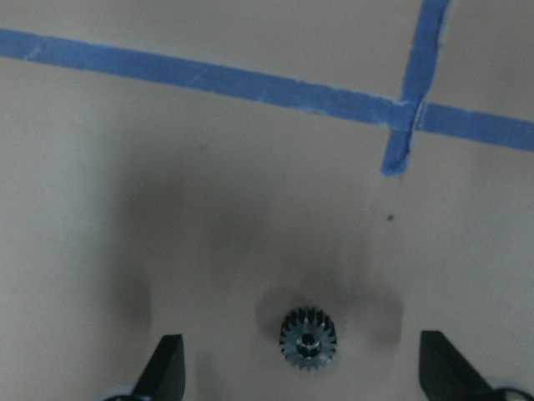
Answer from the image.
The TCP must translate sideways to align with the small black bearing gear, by 0.003 m to the right.
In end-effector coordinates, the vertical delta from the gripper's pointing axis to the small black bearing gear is 0.005 m up.
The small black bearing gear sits 0.150 m from the camera.
